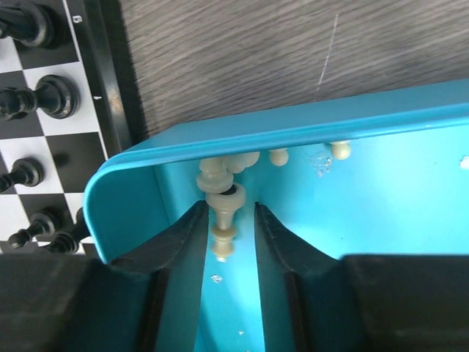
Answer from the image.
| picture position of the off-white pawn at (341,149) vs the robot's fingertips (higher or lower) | higher |
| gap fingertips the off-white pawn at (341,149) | 0.062 metres |
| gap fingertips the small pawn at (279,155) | 0.041 metres |
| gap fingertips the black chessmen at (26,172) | 0.106 metres |
